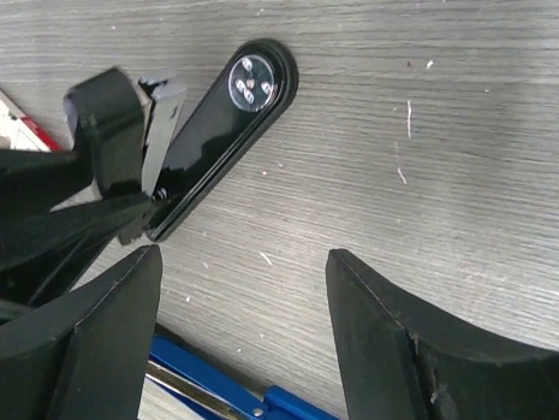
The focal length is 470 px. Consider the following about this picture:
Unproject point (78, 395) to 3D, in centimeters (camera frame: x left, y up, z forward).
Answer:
(3.4, -3.2, 7.9)

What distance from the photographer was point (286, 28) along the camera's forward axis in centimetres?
24.1

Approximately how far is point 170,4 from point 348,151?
0.467ft

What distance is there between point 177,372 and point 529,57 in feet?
0.862

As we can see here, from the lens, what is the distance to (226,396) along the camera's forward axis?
29.0cm

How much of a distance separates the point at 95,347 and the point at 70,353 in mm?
12

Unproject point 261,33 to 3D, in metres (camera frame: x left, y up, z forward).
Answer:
(0.010, 0.094, 0.250)

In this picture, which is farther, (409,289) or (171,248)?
(171,248)

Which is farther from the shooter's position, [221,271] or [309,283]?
[221,271]

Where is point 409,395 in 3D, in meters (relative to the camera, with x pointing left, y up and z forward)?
(-0.021, -0.030, 0.077)

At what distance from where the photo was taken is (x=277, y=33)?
0.245m

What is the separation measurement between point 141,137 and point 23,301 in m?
0.090

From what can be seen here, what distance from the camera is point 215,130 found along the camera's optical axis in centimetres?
26.4

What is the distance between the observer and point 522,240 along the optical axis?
20.6 centimetres

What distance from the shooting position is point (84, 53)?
12.83 inches

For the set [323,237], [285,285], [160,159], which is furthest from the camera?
[285,285]

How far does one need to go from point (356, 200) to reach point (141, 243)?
16.7cm

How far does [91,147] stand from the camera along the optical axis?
186mm

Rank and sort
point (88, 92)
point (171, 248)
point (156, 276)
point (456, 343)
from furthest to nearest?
point (171, 248), point (88, 92), point (156, 276), point (456, 343)

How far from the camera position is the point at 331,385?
0.274m

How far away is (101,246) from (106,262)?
12.8 centimetres

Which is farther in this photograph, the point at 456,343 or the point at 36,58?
the point at 36,58

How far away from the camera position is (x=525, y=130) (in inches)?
7.75
